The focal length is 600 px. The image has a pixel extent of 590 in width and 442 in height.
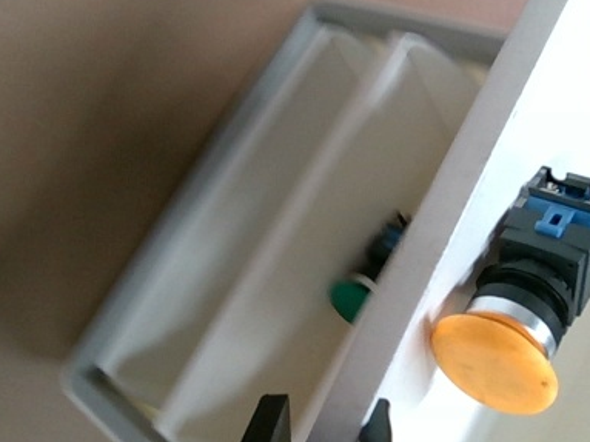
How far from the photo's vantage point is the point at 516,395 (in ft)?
0.54

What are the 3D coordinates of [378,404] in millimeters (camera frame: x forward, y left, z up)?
(151, -21, -46)

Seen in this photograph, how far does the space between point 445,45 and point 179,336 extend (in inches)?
9.29

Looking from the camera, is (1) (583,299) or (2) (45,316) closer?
(1) (583,299)

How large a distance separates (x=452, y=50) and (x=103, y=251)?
0.759 ft

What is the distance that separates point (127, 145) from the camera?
34.1 cm

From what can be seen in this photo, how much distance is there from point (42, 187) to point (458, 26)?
236 mm

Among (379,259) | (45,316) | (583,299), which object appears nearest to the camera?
(583,299)

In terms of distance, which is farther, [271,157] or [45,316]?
[271,157]

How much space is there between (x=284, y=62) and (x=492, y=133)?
0.805 ft

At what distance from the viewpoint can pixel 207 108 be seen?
371 mm

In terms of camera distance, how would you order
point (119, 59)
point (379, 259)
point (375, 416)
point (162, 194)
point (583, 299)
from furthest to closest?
1. point (379, 259)
2. point (162, 194)
3. point (119, 59)
4. point (583, 299)
5. point (375, 416)

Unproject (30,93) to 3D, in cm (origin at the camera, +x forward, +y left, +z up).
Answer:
(29.3, 12.3, 6.0)

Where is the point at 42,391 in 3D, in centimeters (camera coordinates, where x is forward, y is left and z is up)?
(36.6, 14.6, -9.9)

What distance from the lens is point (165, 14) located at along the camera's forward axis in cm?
32.5

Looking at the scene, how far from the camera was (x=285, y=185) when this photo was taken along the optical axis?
381 mm

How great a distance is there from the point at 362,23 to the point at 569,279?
24.2 centimetres

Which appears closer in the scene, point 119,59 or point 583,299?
point 583,299

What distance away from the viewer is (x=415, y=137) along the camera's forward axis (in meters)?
0.37

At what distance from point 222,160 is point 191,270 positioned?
6.9cm

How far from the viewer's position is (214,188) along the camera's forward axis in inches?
14.66

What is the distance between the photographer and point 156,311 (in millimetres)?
369

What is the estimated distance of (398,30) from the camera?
1.145 ft
